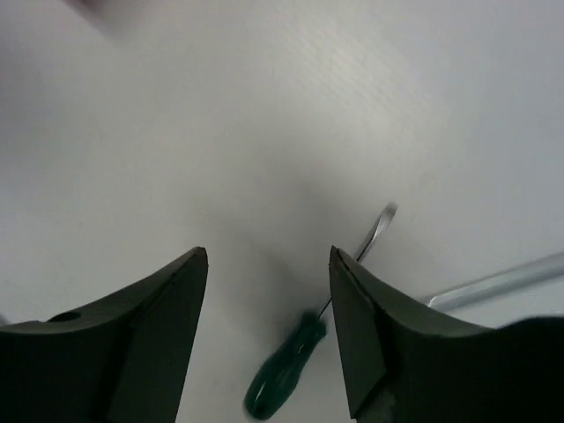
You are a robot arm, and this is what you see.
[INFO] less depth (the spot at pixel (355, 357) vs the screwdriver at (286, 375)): spot at pixel (355, 357)
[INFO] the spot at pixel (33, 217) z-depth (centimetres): 30.0
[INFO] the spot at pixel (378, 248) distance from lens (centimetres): 25.4
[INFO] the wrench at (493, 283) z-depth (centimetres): 24.5
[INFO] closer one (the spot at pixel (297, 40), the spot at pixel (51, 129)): spot at pixel (297, 40)
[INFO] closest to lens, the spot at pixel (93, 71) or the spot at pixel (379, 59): spot at pixel (379, 59)
